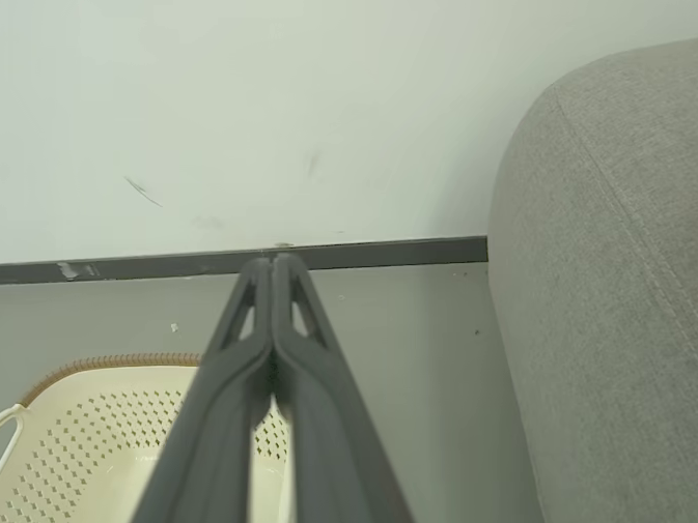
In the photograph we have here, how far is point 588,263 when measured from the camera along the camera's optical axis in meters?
0.316

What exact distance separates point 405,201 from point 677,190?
392 mm

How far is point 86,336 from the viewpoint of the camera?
70.4 centimetres

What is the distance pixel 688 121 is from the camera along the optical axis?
12.71 inches

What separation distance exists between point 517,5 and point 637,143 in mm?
244

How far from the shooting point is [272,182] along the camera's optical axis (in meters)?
0.656

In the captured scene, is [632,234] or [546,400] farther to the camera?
[546,400]

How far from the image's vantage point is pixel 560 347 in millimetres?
334

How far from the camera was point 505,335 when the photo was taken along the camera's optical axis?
1.533 feet

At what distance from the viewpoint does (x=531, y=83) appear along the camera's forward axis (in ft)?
1.833

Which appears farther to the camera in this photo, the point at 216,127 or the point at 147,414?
the point at 216,127

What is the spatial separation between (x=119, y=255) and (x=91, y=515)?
0.390m

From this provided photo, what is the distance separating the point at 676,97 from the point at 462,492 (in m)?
0.373

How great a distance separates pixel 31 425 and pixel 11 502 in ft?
0.231

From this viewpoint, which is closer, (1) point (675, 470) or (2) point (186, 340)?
(1) point (675, 470)

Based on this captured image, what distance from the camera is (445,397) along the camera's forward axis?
1.940 feet

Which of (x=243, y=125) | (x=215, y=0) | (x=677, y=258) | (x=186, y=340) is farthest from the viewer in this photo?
(x=186, y=340)

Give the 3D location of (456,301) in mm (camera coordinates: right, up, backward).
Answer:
(133, -52, -689)

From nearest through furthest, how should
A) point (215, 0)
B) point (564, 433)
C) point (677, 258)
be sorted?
point (677, 258), point (564, 433), point (215, 0)

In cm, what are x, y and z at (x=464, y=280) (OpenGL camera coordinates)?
(14.7, -2.5, -71.4)

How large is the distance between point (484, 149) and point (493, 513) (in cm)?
37.4

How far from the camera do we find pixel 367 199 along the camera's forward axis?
668 millimetres

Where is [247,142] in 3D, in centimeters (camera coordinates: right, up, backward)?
(-12.2, 14.5, -61.4)
